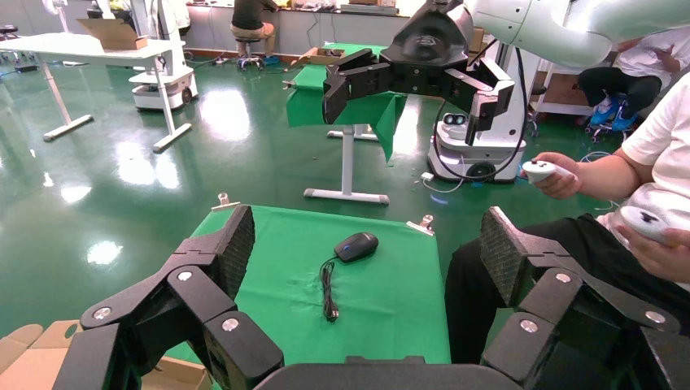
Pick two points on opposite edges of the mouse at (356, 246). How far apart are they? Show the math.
Physical size: about 10.6 cm
Edge pixels: (338, 256), (376, 237)
Size in the image = sqrt((376 - 338)^2 + (256 - 237)^2) = 42 px
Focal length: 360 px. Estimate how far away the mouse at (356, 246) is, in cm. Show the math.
Depth = focal length * physical size / size in the image = 360 * 10.6 / 42 = 90.9 cm
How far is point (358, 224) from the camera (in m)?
0.96
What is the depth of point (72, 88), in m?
3.89
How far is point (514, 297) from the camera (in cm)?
12.4
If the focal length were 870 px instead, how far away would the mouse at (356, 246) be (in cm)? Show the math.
Depth = focal length * physical size / size in the image = 870 * 10.6 / 42 = 219.6 cm
